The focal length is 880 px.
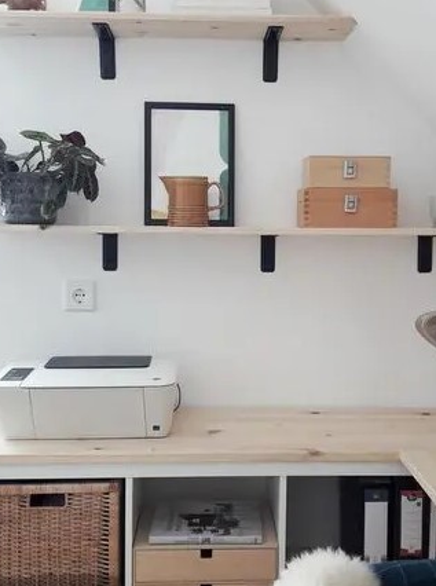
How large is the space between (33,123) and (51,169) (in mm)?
274

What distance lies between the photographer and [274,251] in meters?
2.51

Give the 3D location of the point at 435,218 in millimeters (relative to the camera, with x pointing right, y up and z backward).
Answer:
(598, 206, -2383)

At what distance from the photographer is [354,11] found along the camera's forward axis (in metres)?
2.24

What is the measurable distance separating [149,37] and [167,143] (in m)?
0.30

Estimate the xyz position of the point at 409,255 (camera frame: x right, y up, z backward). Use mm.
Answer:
(559, 111, -2538)

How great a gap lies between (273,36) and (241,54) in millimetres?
126

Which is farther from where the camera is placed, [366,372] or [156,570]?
[366,372]

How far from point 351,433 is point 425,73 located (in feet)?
3.07

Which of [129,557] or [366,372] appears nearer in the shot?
[129,557]

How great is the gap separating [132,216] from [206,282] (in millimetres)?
285

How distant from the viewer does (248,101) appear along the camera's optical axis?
2499 mm

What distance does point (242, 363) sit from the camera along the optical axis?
8.41 feet

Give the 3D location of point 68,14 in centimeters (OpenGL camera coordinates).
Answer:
(-38, 71, -225)

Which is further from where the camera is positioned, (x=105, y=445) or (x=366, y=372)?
(x=366, y=372)

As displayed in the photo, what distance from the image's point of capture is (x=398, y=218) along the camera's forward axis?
2489mm

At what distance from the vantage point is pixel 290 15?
2.26 m

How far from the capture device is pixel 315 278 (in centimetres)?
254

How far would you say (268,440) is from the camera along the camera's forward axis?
2.22 m

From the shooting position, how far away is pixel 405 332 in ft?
8.39

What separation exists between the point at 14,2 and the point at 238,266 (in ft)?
3.04
